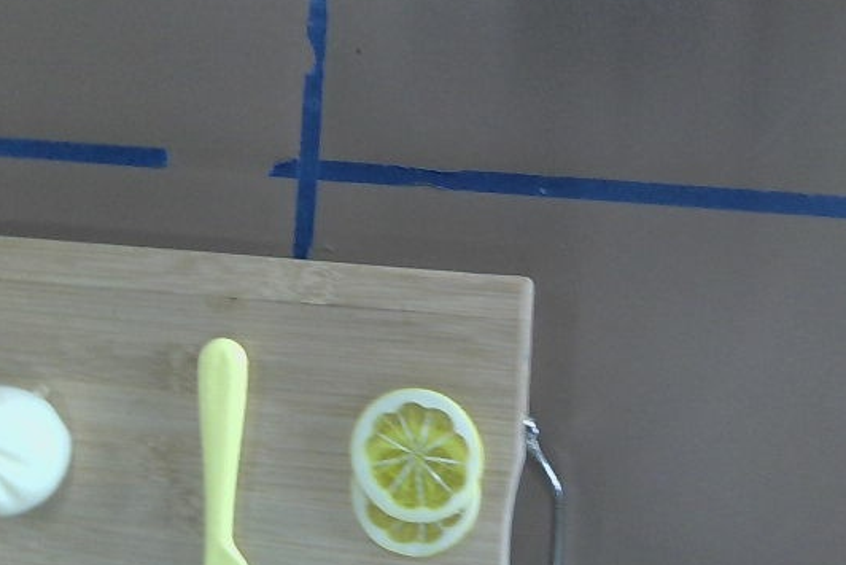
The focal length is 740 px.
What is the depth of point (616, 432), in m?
0.339
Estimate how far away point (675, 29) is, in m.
0.332
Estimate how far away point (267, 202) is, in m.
0.356
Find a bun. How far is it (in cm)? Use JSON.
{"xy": [15, 451], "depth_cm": 32.8}
